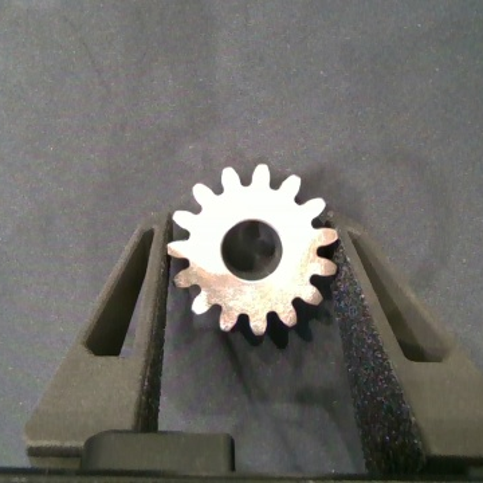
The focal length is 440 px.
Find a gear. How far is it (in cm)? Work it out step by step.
Location: (254, 286)
Edge pixels: (190, 263), (334, 231)
Span in the image = sqrt((334 - 190)**2 + (263 - 231)**2) = 148 px
Actual span ~ 3.7 cm
Depth = focal length * actual span / span in the image = 440 * 3.7 / 148 = 11.0 cm
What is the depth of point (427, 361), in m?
0.081
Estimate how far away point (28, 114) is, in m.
0.133
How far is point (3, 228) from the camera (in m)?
0.135
